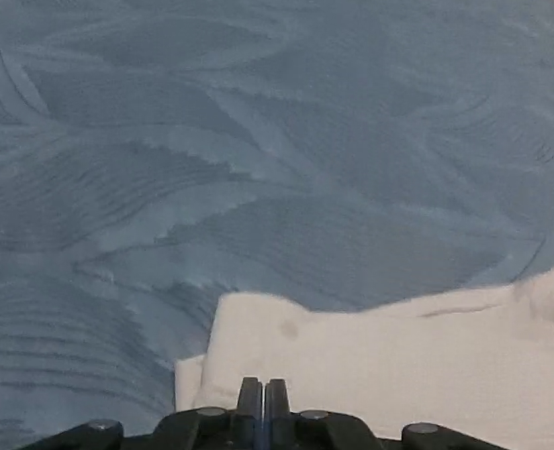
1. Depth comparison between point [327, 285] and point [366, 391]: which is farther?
point [327, 285]
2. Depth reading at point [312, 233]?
271 mm
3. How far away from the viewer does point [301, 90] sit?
375 mm
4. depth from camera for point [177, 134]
307 mm
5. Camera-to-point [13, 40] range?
358 mm
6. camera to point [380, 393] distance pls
203 mm
